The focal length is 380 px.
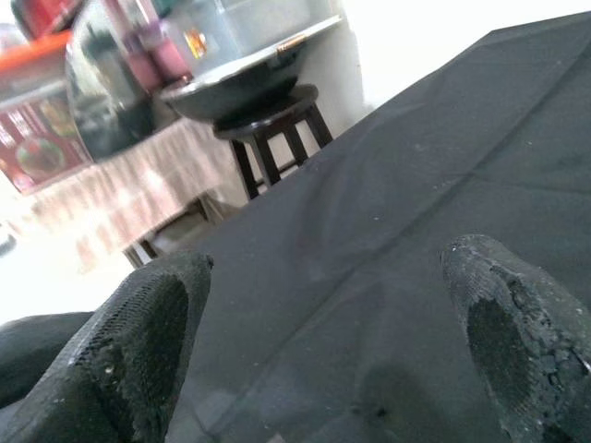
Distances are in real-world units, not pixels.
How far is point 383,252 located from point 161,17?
801 mm

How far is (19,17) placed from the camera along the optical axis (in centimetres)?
91.6

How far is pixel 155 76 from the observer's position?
917 millimetres

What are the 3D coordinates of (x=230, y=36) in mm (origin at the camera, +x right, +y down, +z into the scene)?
(-119, -348, 701)

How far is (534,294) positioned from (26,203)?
1.086 meters

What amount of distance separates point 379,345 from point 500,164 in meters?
0.183

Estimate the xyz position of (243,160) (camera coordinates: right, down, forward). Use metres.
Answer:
(-0.118, -0.140, 0.871)

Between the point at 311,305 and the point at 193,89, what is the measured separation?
61.6 cm

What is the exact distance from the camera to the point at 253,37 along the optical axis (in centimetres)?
72.0

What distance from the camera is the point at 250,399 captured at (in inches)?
8.14

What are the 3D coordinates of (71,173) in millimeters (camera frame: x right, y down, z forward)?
(-558, -119, 934)

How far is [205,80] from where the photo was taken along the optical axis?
0.715 meters

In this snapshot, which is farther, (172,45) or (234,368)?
(172,45)

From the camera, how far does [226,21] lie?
0.679 metres

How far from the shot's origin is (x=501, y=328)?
0.244ft

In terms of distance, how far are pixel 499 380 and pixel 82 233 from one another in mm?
1062

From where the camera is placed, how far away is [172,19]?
0.789 m

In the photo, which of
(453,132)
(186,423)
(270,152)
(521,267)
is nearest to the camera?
(521,267)

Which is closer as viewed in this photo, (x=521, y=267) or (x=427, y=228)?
(x=521, y=267)

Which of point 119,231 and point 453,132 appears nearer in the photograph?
point 453,132

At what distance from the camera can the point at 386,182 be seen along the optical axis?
0.324 meters

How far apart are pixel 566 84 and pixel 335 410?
0.369 meters

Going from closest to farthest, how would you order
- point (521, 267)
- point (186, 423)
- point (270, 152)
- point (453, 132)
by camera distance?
point (521, 267), point (186, 423), point (453, 132), point (270, 152)
